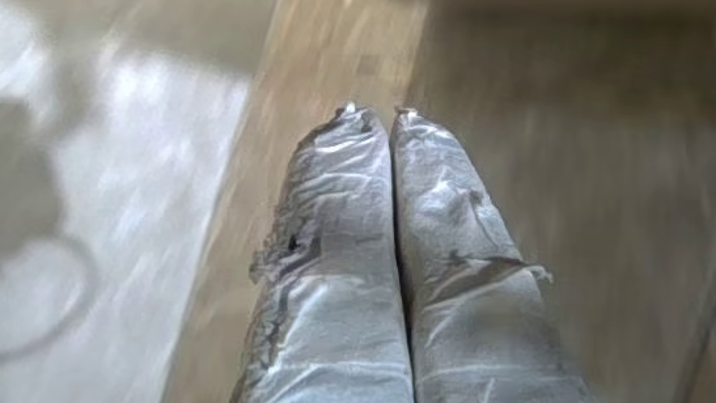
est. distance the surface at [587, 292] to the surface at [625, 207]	4.1 centimeters
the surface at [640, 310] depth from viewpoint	35.1 centimeters
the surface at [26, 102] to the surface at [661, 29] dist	44.9 centimeters
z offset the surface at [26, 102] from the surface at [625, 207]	24.4 centimeters
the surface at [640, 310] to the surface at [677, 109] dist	8.4 centimeters
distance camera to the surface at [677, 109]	34.9 centimeters
